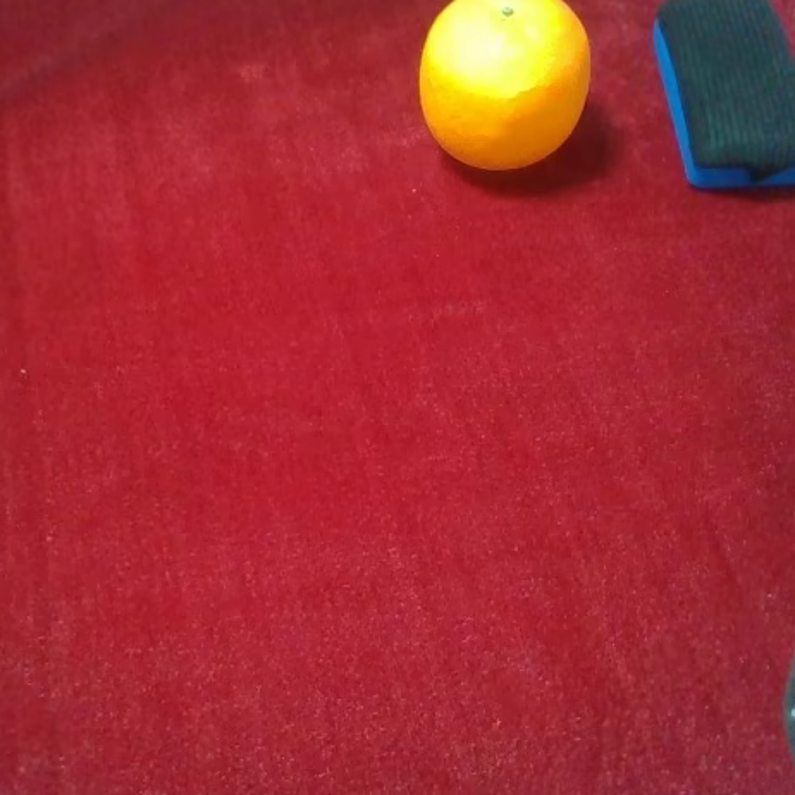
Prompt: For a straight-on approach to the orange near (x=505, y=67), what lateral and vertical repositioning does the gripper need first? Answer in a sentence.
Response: The horizontal and vertical correction to target the orange near (x=505, y=67) is 70 mm to the right and 33 mm up.

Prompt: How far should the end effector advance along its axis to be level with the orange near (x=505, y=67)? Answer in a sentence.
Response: The forward offset of the orange near (x=505, y=67) from the gripper's fingertips along the gripper's axis is 352 mm.

